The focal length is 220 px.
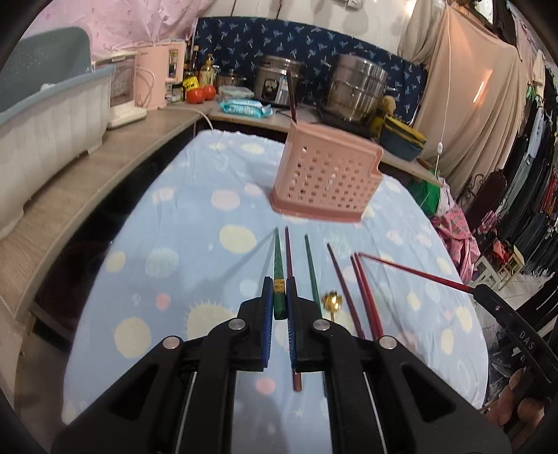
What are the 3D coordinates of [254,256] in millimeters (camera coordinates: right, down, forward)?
(-34, 41, 285)

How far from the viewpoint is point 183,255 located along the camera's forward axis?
25.5 cm

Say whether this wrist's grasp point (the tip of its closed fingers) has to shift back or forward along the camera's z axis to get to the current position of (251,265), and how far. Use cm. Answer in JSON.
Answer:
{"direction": "forward", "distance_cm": 14.3}

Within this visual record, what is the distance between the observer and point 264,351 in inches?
2.52

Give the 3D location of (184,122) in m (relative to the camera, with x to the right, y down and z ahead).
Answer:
(-0.256, -0.278, 0.488)

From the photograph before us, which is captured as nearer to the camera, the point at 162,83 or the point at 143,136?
the point at 143,136

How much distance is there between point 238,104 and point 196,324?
29.51 inches

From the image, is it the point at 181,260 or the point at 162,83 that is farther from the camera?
the point at 162,83

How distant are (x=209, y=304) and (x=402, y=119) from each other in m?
1.35

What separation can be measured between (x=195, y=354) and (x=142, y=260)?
0.22 m

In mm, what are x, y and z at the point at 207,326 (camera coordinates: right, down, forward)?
(-76, 106, 200)

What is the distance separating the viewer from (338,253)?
1.076 ft

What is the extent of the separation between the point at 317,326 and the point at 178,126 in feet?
1.84

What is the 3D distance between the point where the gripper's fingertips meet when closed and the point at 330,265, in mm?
193

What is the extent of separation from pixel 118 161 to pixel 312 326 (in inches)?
16.35

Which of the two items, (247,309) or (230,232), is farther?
(230,232)

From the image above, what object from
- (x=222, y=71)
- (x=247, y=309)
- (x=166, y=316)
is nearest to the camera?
(x=247, y=309)

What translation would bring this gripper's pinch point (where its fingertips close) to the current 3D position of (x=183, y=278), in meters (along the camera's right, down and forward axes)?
(-0.114, 0.027, 0.102)

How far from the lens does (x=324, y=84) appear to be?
1056 millimetres

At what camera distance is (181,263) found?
9.69 inches

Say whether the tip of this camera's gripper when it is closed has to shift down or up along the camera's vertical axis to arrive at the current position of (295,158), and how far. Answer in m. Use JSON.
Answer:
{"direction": "up", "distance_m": 0.134}

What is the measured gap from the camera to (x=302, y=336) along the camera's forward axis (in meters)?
0.07

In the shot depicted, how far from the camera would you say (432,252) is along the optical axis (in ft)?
1.30

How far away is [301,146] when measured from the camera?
0.945 feet

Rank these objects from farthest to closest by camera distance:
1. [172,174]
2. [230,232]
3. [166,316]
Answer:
[172,174]
[230,232]
[166,316]

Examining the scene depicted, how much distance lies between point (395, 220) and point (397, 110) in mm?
973

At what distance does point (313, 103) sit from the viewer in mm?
1161
